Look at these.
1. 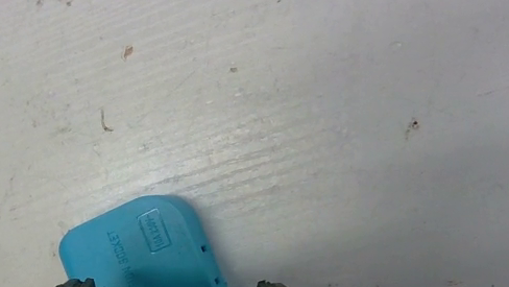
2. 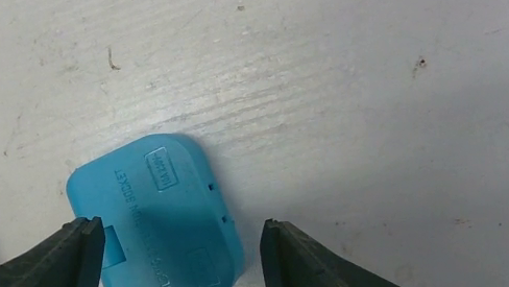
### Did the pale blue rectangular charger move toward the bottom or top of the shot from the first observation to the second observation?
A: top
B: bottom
A

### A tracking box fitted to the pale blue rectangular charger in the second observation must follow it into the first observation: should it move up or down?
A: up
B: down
B

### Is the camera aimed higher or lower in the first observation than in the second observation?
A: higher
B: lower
A

